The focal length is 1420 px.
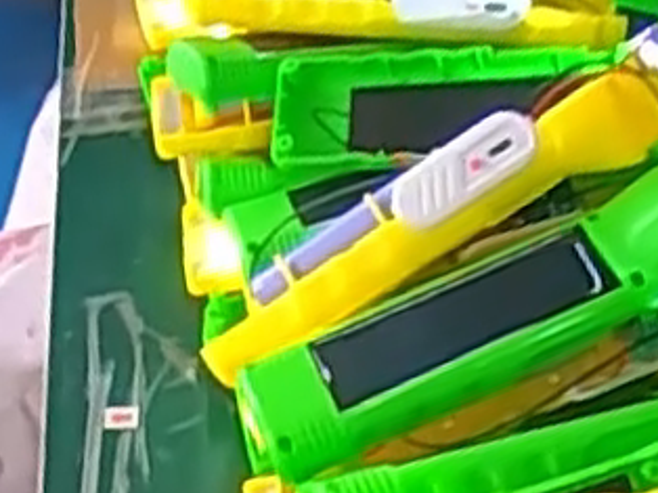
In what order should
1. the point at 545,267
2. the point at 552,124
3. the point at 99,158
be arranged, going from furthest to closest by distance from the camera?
1. the point at 99,158
2. the point at 545,267
3. the point at 552,124

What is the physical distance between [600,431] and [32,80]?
1508 mm

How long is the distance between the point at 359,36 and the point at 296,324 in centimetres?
13.7

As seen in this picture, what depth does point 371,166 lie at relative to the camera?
49.2 centimetres

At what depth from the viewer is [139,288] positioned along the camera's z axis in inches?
21.57

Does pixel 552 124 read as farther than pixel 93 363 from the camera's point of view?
No

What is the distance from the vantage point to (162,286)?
54.6 centimetres

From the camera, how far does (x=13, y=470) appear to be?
0.82 m

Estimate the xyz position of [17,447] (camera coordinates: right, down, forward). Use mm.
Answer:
(-177, 114, 801)

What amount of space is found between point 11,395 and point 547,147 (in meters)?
0.42

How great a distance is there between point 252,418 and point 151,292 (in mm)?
88

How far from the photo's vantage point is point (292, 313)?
1.460 ft

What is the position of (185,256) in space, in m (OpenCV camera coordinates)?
(-0.056, 0.004, 0.547)

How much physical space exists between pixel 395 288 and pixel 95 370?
0.14 m

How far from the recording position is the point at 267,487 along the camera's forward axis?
18.50 inches

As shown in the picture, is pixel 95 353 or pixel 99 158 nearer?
pixel 95 353

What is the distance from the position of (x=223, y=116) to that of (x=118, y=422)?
0.404ft

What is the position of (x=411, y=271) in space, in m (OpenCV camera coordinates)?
(0.026, 0.008, 0.447)

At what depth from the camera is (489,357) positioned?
1.386ft

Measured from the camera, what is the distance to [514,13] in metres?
0.53

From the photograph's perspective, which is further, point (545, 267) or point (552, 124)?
point (545, 267)

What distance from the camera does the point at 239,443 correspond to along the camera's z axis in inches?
19.36

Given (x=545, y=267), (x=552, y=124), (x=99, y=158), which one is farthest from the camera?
(x=99, y=158)
